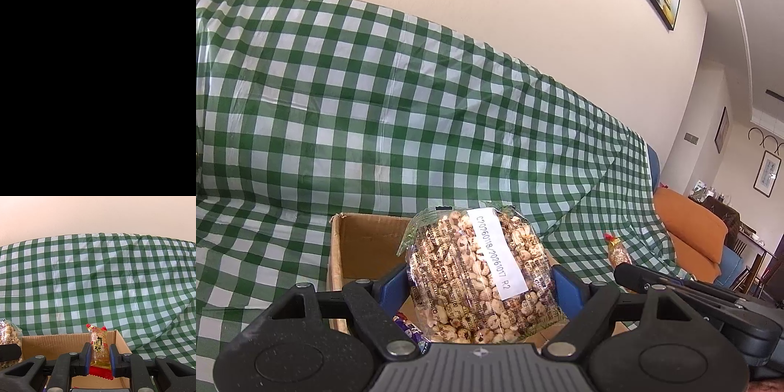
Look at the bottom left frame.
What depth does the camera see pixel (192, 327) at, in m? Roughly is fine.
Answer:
0.59 m
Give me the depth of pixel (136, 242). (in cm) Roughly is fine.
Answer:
68 cm
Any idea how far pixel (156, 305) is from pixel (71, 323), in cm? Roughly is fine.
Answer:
37 cm
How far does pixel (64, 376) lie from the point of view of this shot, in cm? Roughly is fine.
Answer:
7 cm
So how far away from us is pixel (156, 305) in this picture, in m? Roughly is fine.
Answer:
0.63 m
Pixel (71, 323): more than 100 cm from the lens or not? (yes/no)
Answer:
no
